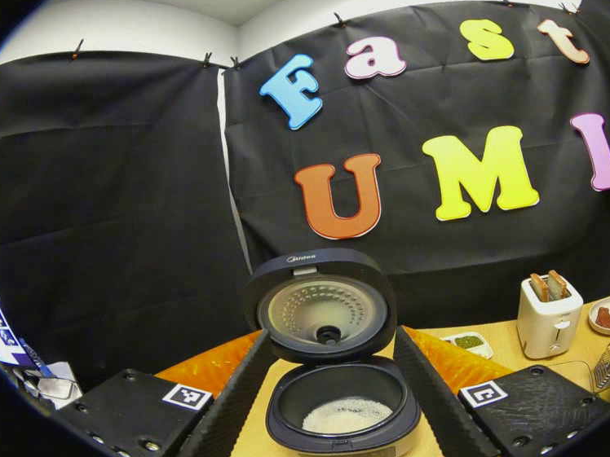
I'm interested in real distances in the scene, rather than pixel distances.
Query: How far is pixel (229, 172) located from pixel (347, 176)?
Result: 20.4 inches
Query: distance camera pixel (349, 326)
Result: 14.7 inches
Query: Quick one: pixel (385, 86) nearer the lens than pixel (260, 235)? (Y/N)
Result: Y
Query: Next: pixel (256, 292) or pixel (229, 172), which is closer to the camera?
Result: pixel (256, 292)
Query: Is pixel (347, 176) nearer than 20 inches to the camera or not? (Y/N)
Result: N
Query: how far away is pixel (388, 244) from the camera in this shot
Result: 30.6 inches
